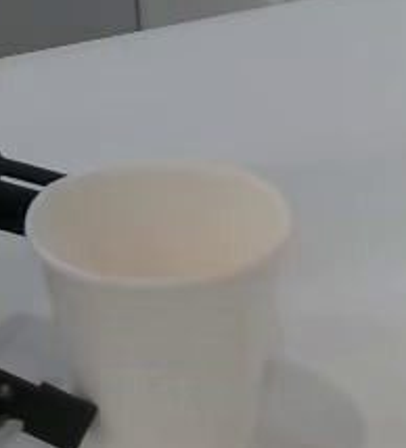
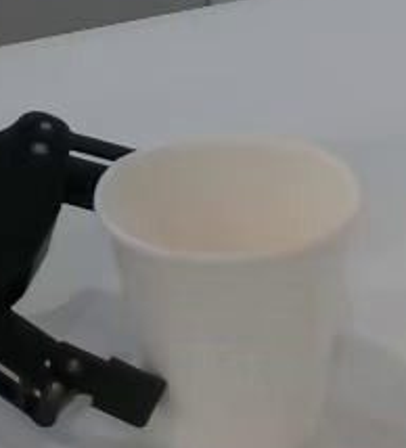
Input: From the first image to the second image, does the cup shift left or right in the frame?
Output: right
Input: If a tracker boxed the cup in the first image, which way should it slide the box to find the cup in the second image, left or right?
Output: right
